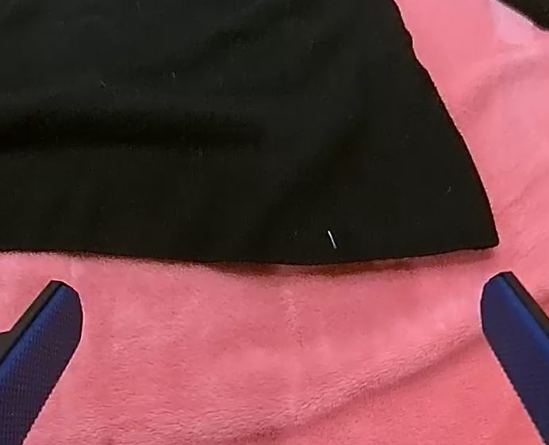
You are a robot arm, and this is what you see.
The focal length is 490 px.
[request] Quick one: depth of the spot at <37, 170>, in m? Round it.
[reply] Roughly 0.23 meters.
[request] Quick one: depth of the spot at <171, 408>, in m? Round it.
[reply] Roughly 0.19 meters.
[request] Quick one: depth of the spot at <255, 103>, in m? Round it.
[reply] Roughly 0.25 meters.
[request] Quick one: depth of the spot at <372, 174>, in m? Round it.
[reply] Roughly 0.23 meters.
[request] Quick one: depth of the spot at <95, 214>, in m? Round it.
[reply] Roughly 0.23 meters.
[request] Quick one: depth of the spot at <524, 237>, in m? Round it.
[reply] Roughly 0.23 meters.
